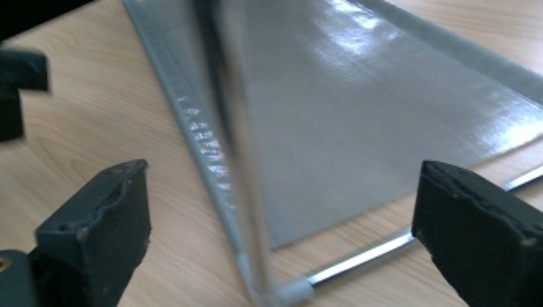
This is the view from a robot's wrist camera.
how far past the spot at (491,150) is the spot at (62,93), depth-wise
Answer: That's about 8.4 cm.
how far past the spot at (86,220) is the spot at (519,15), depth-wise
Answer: That's about 31.4 cm.
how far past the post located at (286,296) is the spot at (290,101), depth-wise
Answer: That's about 11.7 cm.
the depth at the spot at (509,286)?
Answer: About 6.7 cm from the camera.
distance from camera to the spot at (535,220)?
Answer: Somewhere near 6.8 cm.
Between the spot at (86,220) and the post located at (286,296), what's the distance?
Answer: Straight line: 13.5 cm.
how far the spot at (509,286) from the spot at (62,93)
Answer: Roughly 36.1 cm in a straight line.
